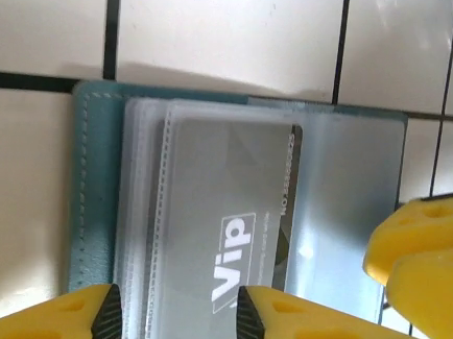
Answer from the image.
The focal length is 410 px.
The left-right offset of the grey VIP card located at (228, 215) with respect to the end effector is 1.5 centimeters to the right.
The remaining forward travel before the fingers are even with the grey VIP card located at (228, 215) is 3.4 centimeters.
